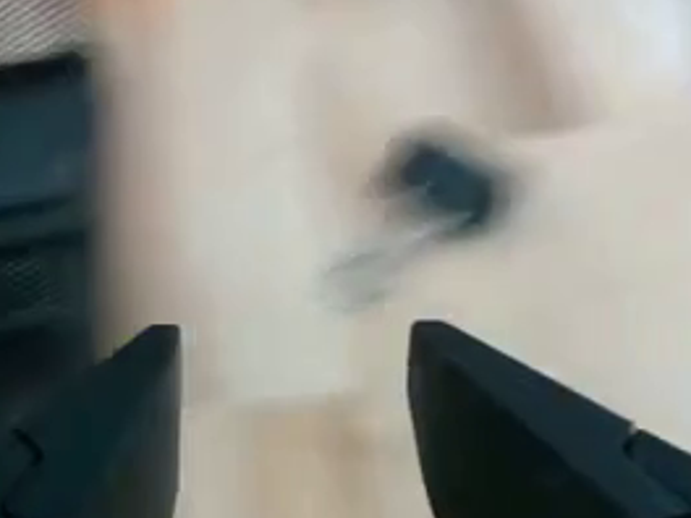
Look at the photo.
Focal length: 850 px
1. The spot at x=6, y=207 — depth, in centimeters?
About 23cm
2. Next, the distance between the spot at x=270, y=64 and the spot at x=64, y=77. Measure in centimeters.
About 7cm
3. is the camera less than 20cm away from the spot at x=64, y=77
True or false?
False
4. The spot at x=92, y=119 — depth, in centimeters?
About 26cm
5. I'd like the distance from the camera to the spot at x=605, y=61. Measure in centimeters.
About 29cm
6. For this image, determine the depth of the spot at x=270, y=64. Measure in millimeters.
About 286mm
